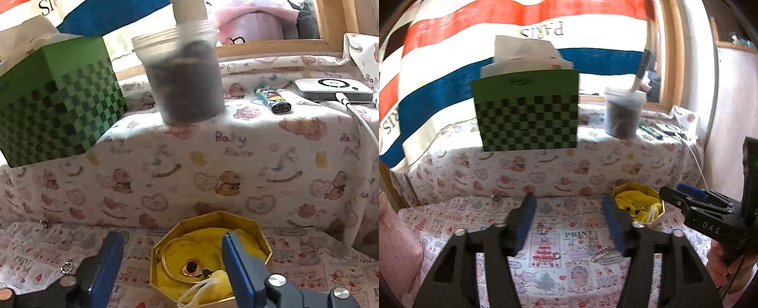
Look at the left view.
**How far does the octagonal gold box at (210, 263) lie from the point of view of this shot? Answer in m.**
Approximately 0.23 m.

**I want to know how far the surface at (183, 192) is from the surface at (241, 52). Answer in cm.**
approx 23 cm

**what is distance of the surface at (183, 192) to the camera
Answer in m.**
Looks like 0.27 m.

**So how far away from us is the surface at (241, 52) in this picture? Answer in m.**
The depth is 0.33 m.

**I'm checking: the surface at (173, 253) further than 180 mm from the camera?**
yes

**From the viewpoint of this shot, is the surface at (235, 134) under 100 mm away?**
no

